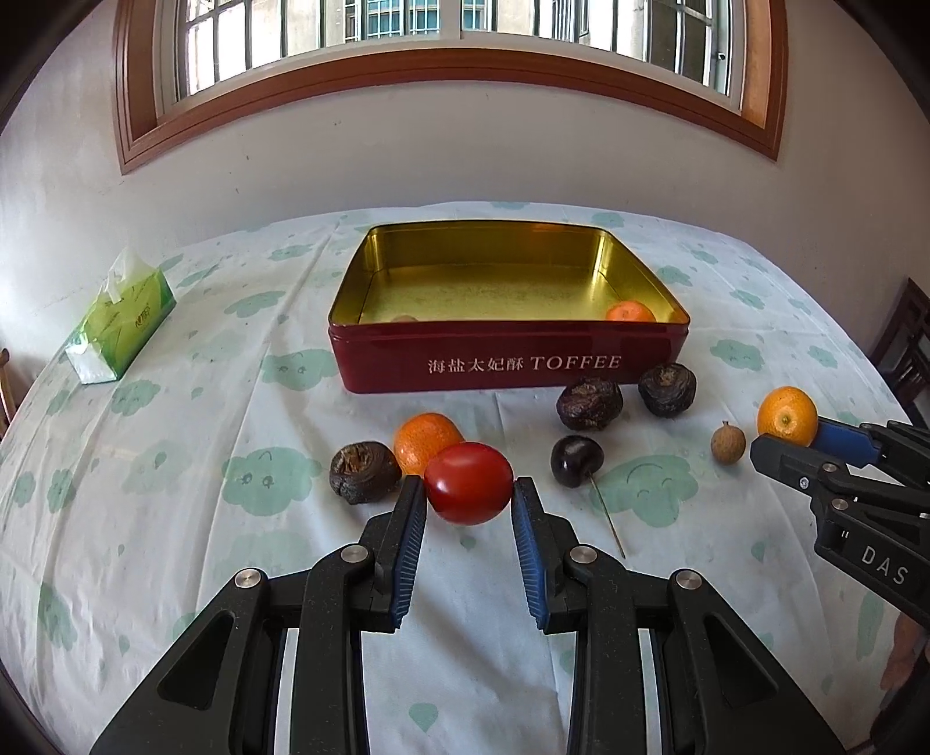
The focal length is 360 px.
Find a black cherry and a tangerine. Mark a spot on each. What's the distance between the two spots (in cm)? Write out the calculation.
Black cherry: pixel (577, 460), depth ≈ 16.8 cm
Tangerine: pixel (423, 439), depth ≈ 15.1 cm
Difference in the image plane ≈ 7.4 cm
Depth difference = 16.8 - 15.1 = 1.7 cm
Total distance = sqrt(difference in the image plane^2 + depth difference^2) = sqrt(7.4^2 + 1.7^2) = 7.6 cm
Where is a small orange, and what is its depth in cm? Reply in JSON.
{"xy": [629, 312], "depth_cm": 23.6}
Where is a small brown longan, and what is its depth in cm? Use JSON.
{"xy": [728, 443], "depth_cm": 17.4}
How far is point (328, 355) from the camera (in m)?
0.249
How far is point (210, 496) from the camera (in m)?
0.162
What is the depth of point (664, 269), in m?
0.375
